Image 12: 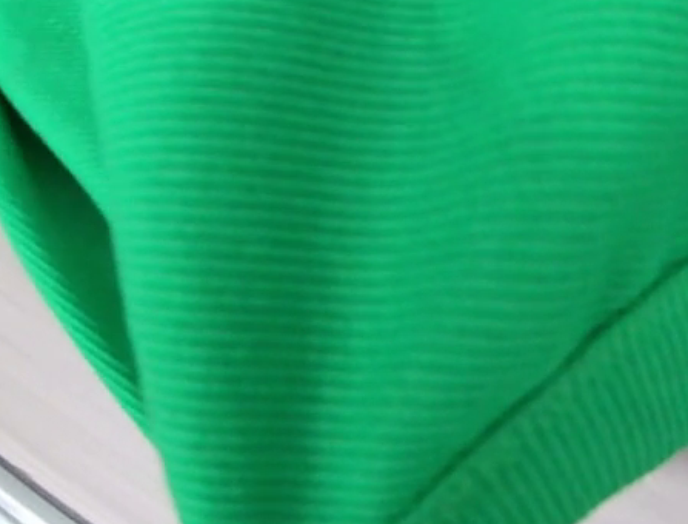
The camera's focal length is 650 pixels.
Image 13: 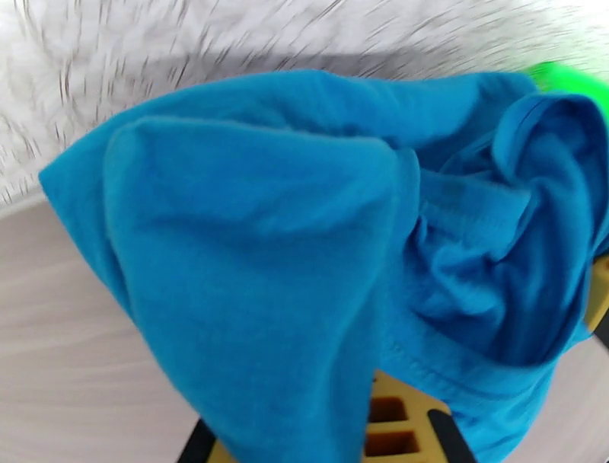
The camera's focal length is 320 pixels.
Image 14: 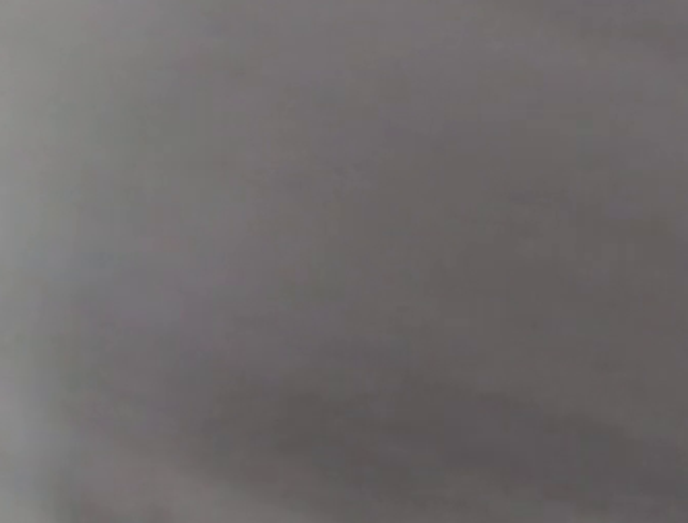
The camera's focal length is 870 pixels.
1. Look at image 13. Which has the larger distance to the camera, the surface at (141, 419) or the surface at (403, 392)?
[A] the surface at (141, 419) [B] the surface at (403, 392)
[A]
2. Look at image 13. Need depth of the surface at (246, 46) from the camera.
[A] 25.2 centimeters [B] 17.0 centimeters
[B]
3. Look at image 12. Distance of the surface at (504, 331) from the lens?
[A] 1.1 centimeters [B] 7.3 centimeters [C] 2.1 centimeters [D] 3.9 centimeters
[B]
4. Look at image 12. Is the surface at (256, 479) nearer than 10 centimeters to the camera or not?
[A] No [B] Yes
[B]
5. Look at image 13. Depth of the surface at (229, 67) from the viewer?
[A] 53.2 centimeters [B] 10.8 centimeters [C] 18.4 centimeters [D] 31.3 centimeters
[C]
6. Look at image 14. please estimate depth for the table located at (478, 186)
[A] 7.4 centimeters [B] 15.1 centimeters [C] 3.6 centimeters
[A]
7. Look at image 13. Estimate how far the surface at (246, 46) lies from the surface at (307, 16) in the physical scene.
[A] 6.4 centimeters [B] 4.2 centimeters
[B]
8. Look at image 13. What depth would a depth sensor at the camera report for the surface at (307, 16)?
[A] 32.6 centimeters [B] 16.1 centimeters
[B]
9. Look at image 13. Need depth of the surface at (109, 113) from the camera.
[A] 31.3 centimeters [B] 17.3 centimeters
[B]
